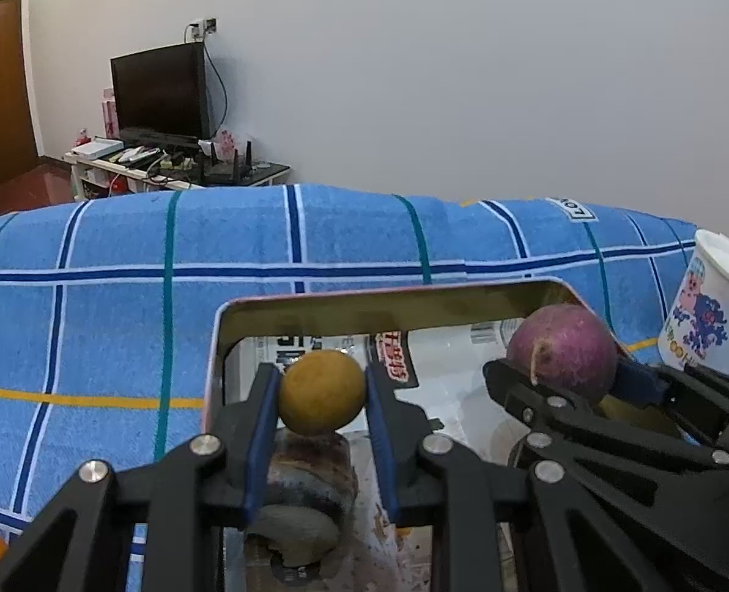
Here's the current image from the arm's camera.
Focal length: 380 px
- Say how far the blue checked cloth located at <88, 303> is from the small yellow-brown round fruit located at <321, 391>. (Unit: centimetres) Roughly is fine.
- 17 centimetres.
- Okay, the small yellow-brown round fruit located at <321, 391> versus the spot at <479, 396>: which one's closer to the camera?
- The small yellow-brown round fruit located at <321, 391>.
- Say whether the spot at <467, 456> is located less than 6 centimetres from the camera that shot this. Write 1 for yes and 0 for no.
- 0
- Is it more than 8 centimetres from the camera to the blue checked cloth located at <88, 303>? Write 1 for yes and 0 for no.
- 1
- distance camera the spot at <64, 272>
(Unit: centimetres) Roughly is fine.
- 18 centimetres.
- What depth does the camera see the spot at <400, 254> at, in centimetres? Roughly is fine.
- 23 centimetres.
